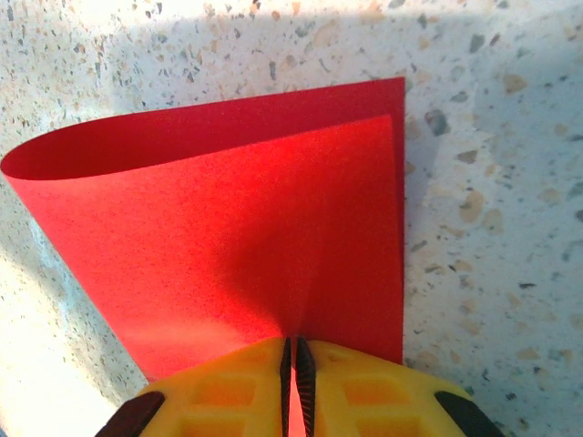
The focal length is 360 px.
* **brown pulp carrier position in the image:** not in view
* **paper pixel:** 228,209
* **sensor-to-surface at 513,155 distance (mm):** 56
